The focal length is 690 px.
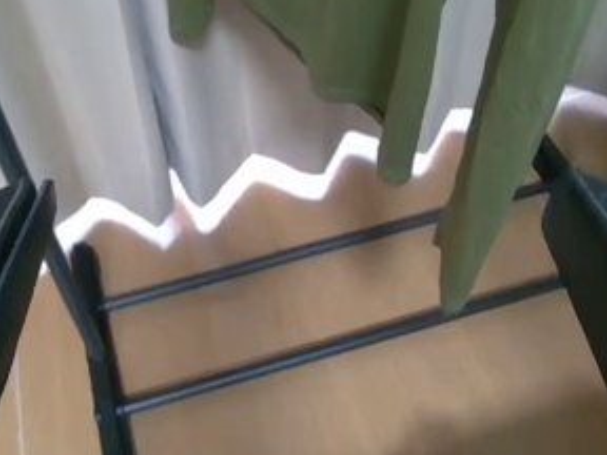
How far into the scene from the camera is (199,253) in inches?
42.22

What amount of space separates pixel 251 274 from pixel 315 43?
0.495 metres

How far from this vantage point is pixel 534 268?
41.04 inches

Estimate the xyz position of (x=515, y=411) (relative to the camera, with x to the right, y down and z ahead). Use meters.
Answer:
(0.268, 0.236, 0.908)

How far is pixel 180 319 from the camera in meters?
0.993

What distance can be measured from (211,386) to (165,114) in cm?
37.2

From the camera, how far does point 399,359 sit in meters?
0.952

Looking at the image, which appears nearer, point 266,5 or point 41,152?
point 266,5

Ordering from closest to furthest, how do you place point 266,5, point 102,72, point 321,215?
point 266,5 → point 102,72 → point 321,215

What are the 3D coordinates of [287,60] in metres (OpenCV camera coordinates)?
(-0.023, -0.226, 0.934)

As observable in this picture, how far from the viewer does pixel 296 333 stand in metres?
0.976

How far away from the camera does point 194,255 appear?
3.509 feet

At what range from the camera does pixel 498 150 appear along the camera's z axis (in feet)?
1.611

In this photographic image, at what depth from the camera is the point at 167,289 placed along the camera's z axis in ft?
3.338

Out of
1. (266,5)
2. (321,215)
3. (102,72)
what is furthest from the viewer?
(321,215)

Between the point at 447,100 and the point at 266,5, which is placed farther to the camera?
the point at 447,100

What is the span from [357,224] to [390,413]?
31.5 cm

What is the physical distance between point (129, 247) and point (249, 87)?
1.066ft

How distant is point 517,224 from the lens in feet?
3.581

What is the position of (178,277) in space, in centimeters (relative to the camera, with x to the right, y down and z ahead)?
(-19.2, 7.5, 104.2)

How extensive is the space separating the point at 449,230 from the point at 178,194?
58.7 centimetres

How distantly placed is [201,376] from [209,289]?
0.459ft

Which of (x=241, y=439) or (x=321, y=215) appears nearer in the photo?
(x=241, y=439)
